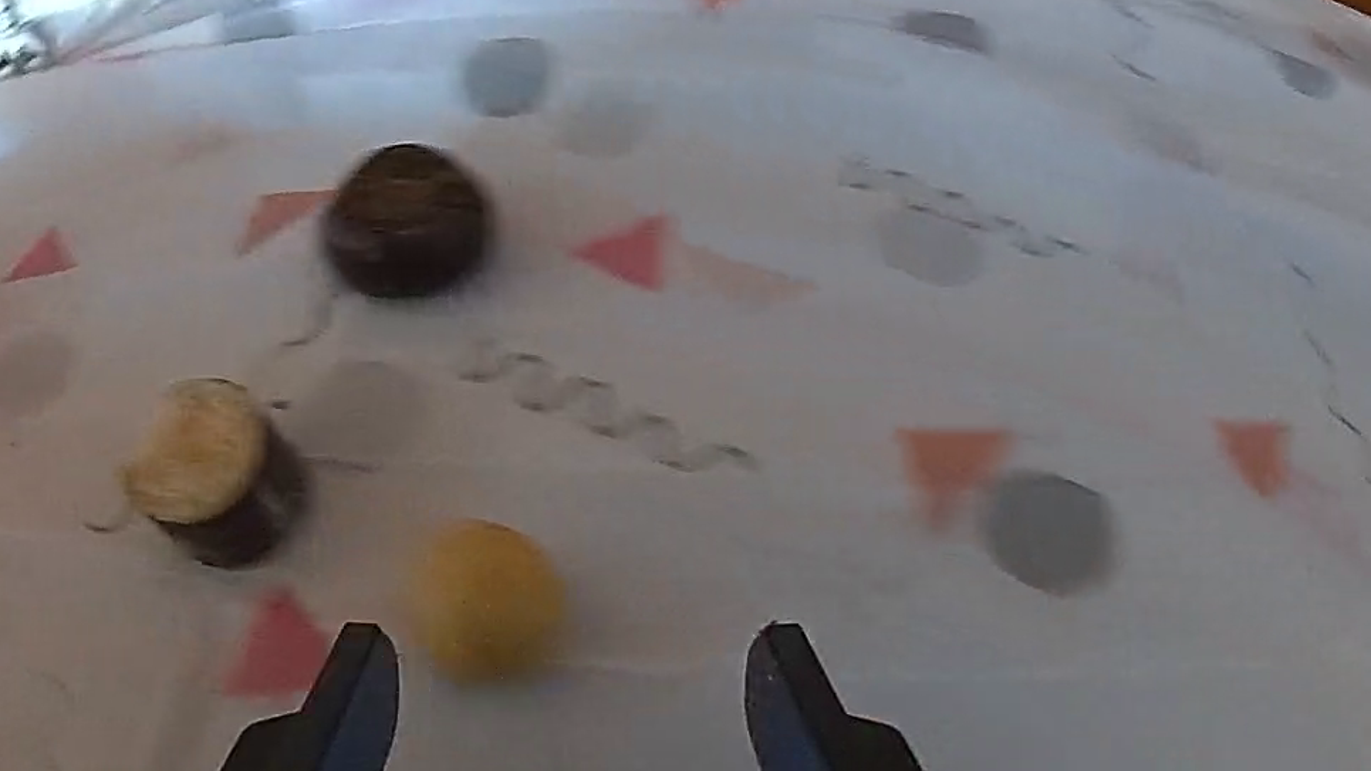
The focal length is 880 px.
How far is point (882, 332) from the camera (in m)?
0.194
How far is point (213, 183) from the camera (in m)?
0.254
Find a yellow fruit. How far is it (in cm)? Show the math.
Pixel: (486, 599)
Edges: (479, 522), (495, 683)
Span in the image = sqrt((495 - 479)**2 + (683 - 522)**2) = 162 px
Physical span ~ 2.8 cm
Depth = focal length * physical span / span in the image = 880 * 2.8 / 162 = 15.2 cm
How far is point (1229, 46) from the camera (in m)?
0.207
